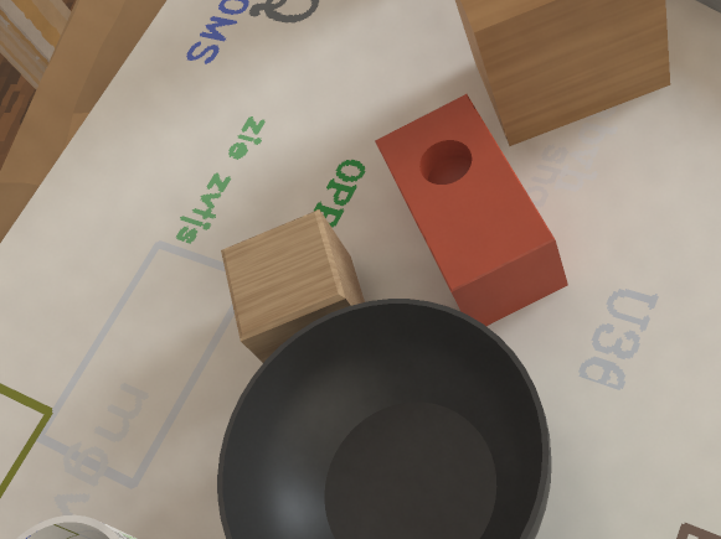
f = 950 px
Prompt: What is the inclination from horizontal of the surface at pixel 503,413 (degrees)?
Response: 45 deg.

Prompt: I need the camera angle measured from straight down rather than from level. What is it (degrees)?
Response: 34 deg.

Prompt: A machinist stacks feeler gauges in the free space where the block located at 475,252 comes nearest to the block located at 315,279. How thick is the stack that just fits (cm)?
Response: 2.5 cm.

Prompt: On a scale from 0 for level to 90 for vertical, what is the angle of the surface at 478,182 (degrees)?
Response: 0 deg.

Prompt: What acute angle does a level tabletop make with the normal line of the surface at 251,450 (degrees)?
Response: 15 deg.

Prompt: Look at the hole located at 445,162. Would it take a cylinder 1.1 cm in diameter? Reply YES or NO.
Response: YES.

